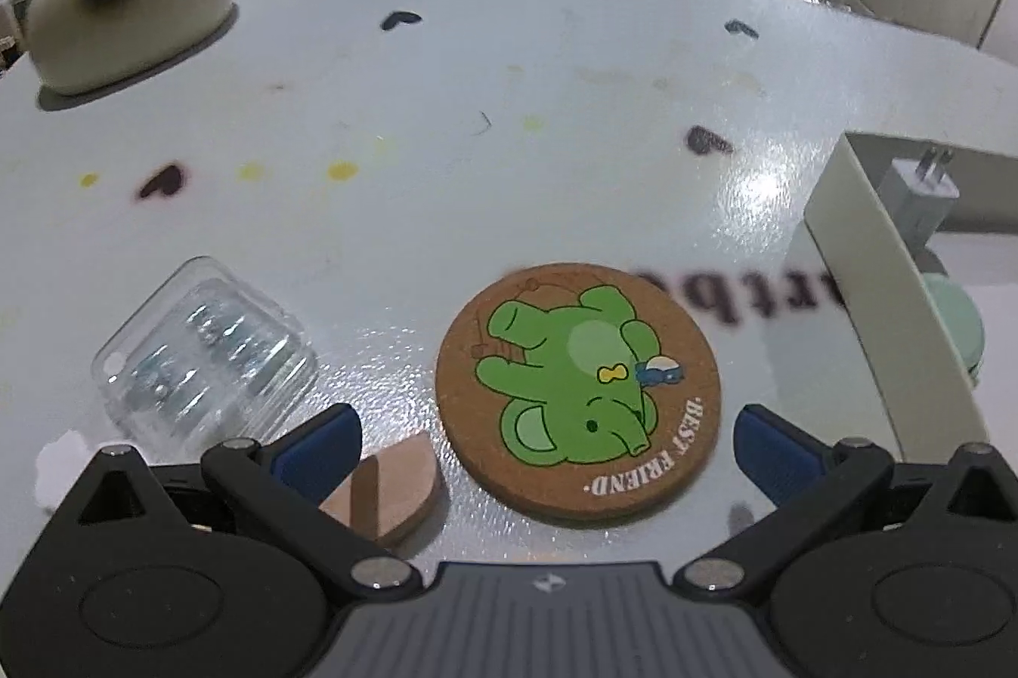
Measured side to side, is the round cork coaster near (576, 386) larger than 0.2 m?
No
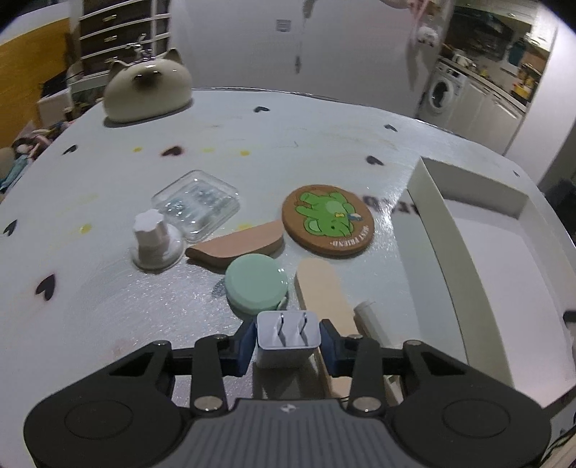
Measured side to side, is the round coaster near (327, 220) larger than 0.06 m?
Yes
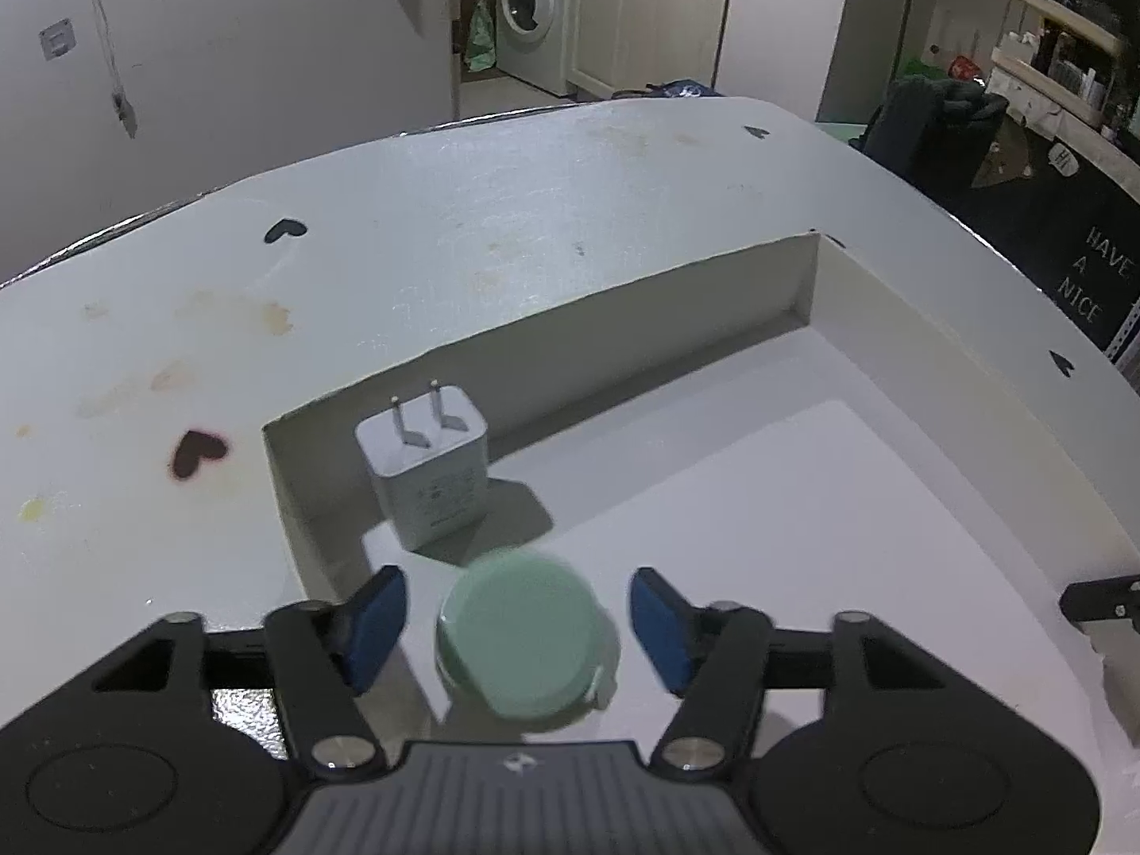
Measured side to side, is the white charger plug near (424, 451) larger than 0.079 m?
No
